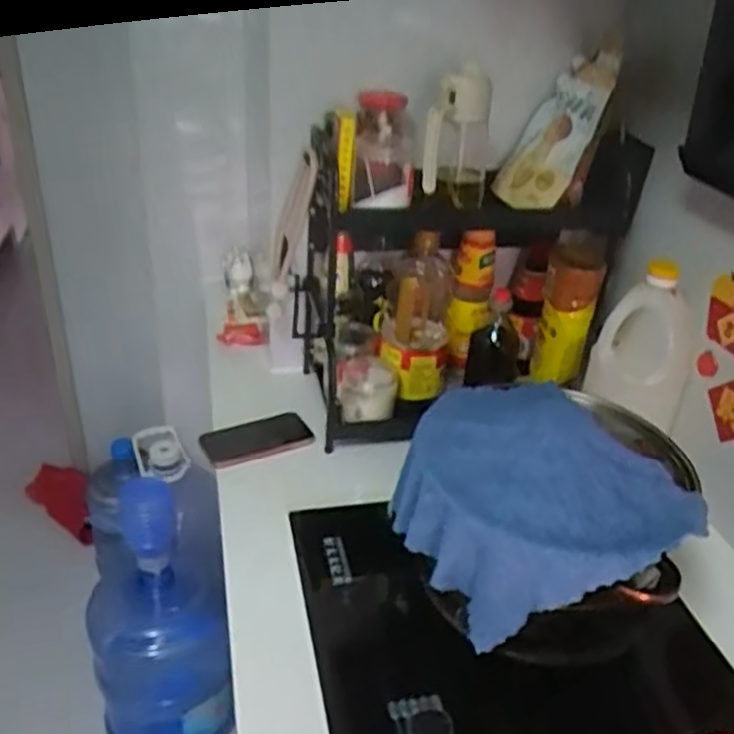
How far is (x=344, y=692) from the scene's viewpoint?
1256mm

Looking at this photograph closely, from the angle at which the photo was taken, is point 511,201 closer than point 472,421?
No

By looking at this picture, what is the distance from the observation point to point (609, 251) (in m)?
1.033

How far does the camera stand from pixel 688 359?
0.914 metres

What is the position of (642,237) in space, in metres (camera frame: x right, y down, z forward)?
(0.386, -0.182, 1.021)

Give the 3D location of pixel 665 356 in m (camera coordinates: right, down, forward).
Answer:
(0.369, -0.013, 0.896)

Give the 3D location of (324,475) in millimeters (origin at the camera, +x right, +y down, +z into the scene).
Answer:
(-60, 154, 1027)

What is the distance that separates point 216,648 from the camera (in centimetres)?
130.5

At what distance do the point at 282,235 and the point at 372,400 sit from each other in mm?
286

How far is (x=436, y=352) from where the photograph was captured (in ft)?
3.349

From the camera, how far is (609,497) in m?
0.622

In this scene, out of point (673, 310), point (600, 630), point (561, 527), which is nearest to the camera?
point (561, 527)

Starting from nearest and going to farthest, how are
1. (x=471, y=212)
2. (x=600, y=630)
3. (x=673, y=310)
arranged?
(x=600, y=630) < (x=673, y=310) < (x=471, y=212)

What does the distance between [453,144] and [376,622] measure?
0.804 m

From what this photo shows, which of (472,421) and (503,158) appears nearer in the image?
(472,421)

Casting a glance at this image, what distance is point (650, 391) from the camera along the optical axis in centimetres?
91.9

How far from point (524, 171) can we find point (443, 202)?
15.4 centimetres

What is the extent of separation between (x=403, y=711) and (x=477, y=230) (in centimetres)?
63.0

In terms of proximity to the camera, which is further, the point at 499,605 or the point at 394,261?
the point at 394,261

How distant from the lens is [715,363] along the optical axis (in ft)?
3.011

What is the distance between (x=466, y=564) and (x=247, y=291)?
0.894m

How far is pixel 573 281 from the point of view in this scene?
0.971 metres

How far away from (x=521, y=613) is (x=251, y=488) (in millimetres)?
498
